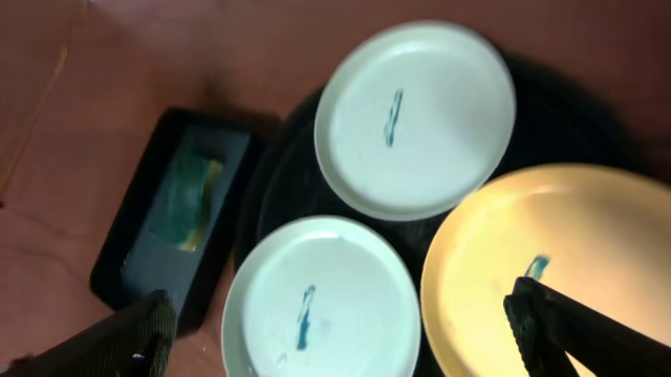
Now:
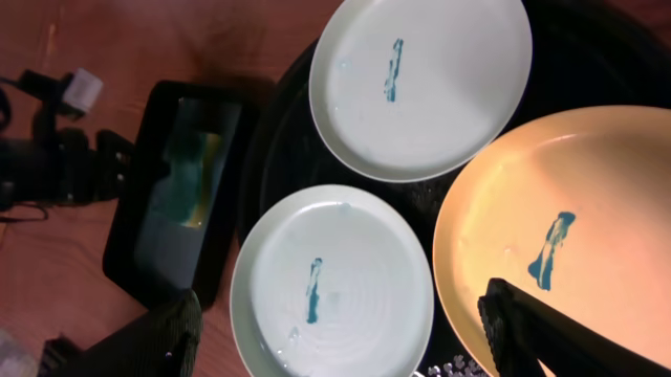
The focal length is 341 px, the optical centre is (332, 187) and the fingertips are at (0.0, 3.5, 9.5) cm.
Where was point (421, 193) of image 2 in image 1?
[413, 231]
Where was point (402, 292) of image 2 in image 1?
[390, 323]
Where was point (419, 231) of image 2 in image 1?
[410, 265]
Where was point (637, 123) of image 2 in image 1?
[602, 181]
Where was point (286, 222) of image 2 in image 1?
[283, 250]
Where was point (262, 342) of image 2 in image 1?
[250, 367]
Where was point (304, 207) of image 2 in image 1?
[301, 237]
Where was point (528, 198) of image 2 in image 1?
[509, 241]
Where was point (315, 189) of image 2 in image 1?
[313, 218]
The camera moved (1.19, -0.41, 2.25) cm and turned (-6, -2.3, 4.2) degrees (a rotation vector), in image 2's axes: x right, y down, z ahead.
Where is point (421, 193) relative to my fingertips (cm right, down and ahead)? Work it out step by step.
Same point in image 1: (413, 231)
Lens distortion: small
With the camera's turn undone = (413, 231) rotated by (6, 2.3, -4.2) degrees = (429, 189)
Shift in x = 429 − 421 = 8 px, too small to triangulate
Depth ≈ 28.1 cm
Right of the camera = (x − centre x) × depth ÷ focal length = (421 − 332) × 28.1 ÷ 341 = 7.3 cm
Down from the camera = (y − centre y) × depth ÷ focal length = (193 − 187) × 28.1 ÷ 341 = 0.5 cm
Offset = (right, down, depth) − fingertips = (7.3, 0.5, 28.1) − (0.0, 3.5, 9.5) = (7.3, -3.0, 18.6) cm
Between the fingers? no
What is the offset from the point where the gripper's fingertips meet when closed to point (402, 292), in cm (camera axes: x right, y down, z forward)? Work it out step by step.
Same point in image 1: (390, 323)
Lens distortion: small
With the camera's turn undone = (390, 323) rotated by (6, 2.3, -4.2) degrees = (410, 279)
Shift in y = 279 − 292 = -13 px
Pixels from centre = 279 − 187 = 92 px
Depth = (focal length × move down − pixels from centre × move ahead) ÷ shift = (341 × (-0.41) − 92 × 2.25) ÷ (-13) = (-139.81 − 207) ÷ (-13) = -346.81 ÷ (-13) = 26.7 cm
Right of the camera = (x − centre x) × depth ÷ focal length = (402 − 332) × 26.7 ÷ 341 = 5.5 cm
Down from the camera = (y − centre y) × depth ÷ focal length = (292 − 187) × 26.7 ÷ 341 = 8.2 cm
Offset = (right, down, depth) − fingertips = (5.5, 8.2, 26.7) − (0.0, 3.5, 9.5) = (5.5, 4.7, 17.2) cm
Between the fingers? no
